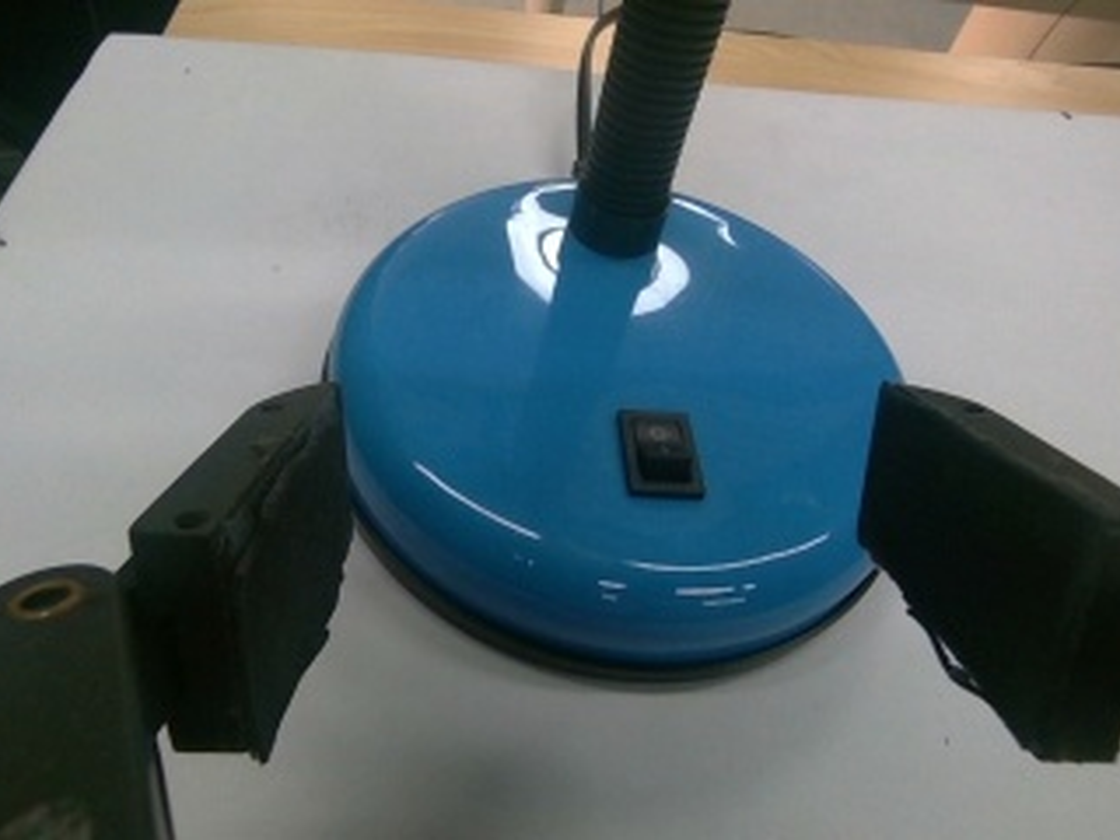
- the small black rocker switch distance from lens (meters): 0.15
